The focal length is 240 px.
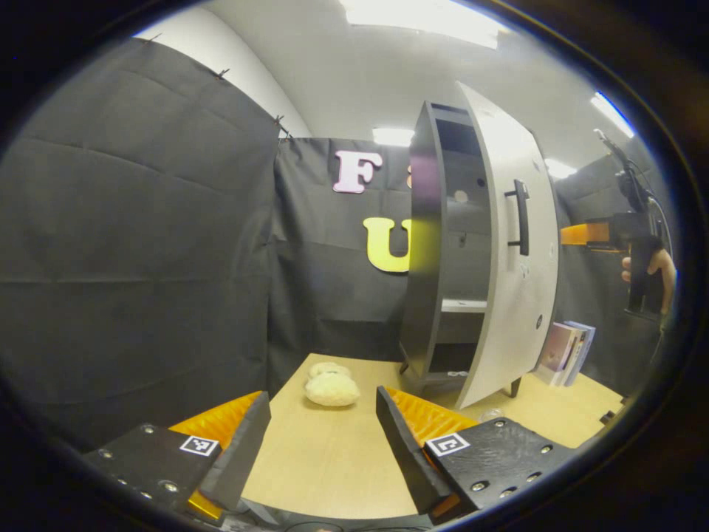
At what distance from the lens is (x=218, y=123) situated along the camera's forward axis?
17.8 cm

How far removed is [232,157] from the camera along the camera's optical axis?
209 millimetres

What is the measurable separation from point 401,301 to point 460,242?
0.120 meters

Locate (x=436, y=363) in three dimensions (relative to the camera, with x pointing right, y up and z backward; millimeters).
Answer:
(58, -74, -142)

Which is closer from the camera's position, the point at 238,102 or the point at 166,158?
the point at 166,158

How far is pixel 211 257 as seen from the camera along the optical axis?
0.193m

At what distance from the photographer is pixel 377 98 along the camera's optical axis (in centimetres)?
55.5

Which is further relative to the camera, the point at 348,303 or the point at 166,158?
the point at 348,303

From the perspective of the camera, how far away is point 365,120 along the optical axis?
69.1cm

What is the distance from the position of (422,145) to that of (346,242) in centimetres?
16.1

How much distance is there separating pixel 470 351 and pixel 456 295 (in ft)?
0.174

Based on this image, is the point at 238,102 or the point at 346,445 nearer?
the point at 346,445

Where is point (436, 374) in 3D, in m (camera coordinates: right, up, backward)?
(0.053, -0.074, -0.124)

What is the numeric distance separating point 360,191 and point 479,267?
0.195 metres

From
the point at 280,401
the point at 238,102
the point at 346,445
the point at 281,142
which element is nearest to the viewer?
the point at 346,445

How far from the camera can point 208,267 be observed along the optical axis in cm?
18.9

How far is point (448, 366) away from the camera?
5.39 inches

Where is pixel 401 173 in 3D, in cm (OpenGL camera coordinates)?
(7.2, 15.2, -31.7)

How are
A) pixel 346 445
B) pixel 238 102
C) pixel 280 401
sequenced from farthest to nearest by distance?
1. pixel 238 102
2. pixel 280 401
3. pixel 346 445

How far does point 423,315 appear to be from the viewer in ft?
0.450

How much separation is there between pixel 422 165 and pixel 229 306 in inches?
8.87

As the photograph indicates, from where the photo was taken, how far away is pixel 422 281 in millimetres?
148
